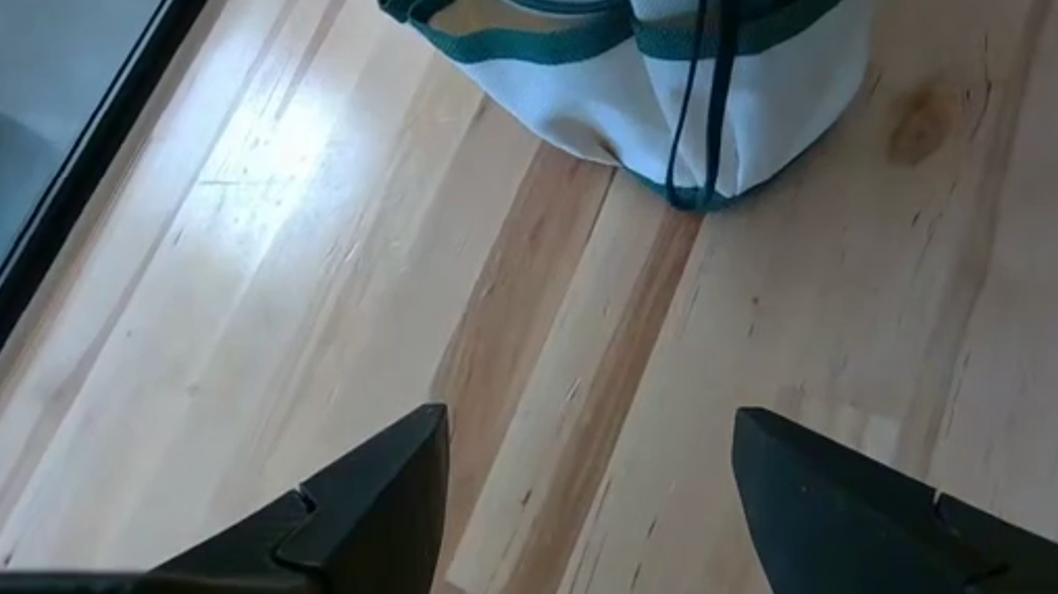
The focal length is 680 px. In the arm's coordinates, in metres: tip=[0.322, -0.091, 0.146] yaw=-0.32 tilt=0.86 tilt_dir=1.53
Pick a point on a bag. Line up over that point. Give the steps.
Bag: at (675, 69)
Spot straight below the gripper: (686, 561)
Offset right in the image ≈ 0.021 m
Offset up in the image ≈ 0.120 m
Image right, in the arm's axes = (cos(yaw), sin(yaw)) = (cos(-0.32), sin(-0.32)) = (0.949, -0.315)
Image up, in the arm's axes = (-sin(yaw), cos(yaw)) = (0.315, 0.949)
Move = offset right × image right + offset up × image up = 0.021 × (0.949, -0.315) + 0.120 × (0.315, 0.949) = (0.058, 0.107) m
Goal = tip + move = (0.322, -0.091) + (0.058, 0.107) = (0.380, 0.016) m
Distance to move = √(0.058² + 0.107²) = 0.122 m
Lined up before the move (within 0.02 m)? 0.122 ≥ 0.02, so no
